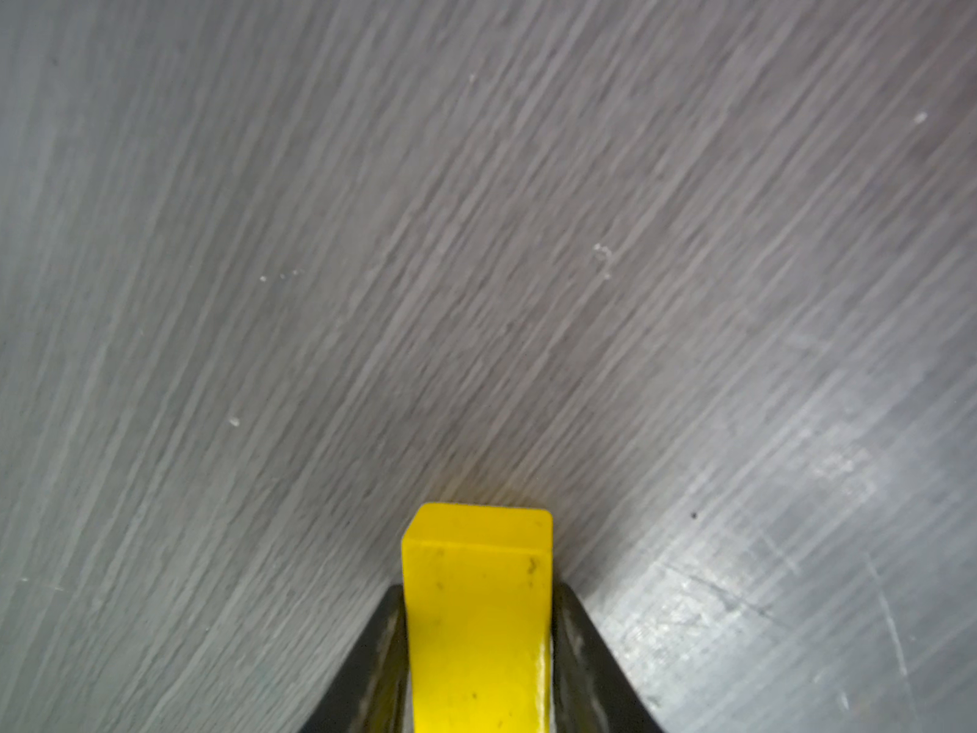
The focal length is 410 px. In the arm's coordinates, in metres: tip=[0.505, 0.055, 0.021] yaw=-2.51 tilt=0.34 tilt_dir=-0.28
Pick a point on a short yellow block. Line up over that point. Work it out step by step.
Short yellow block: pixel (476, 553)
Spot straight below the gripper: (491, 603)
Offset right in the picture ≈ -0.001 m
Offset up in the picture ≈ 0.019 m
Picture right, in the arm's axes = (cos(yaw), sin(yaw)) = (cos(-2.51), sin(-2.51)) = (-0.807, -0.590)
Picture up, in the arm's axes = (-sin(yaw), cos(yaw)) = (0.590, -0.807)
Move = offset right * picture right + offset up * picture up = -0.001 * (-0.807, -0.590) + 0.019 * (0.590, -0.807) = (0.012, -0.015) m
Target = tip + move = (0.505, 0.055) + (0.012, -0.015) = (0.517, 0.040) m
Length of the move = sqrt(0.012^2 + (-0.015)^2) = 0.019 m
Lined up to begin with (within 0.02 m)? 0.019 < 0.02, so yes
